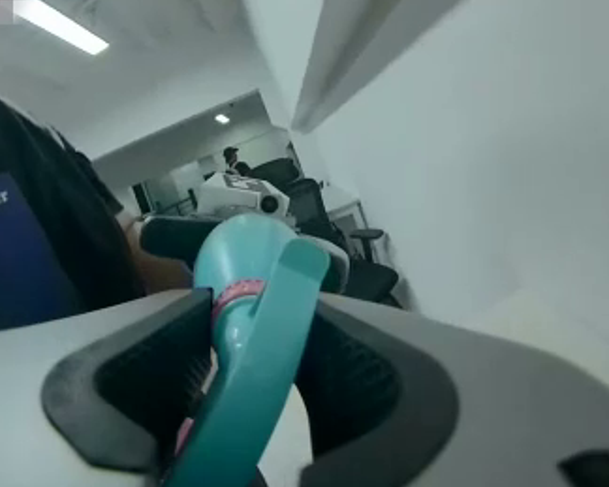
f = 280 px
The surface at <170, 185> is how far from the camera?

417 centimeters

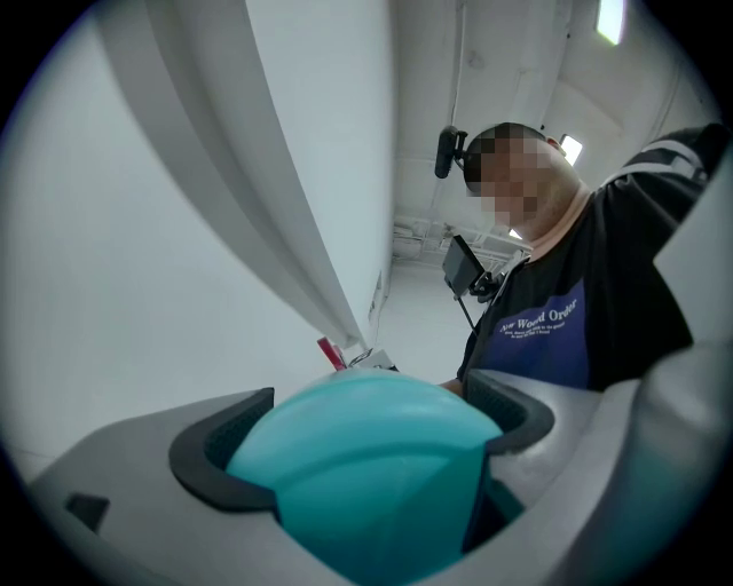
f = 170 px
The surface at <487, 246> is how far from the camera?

224 centimeters

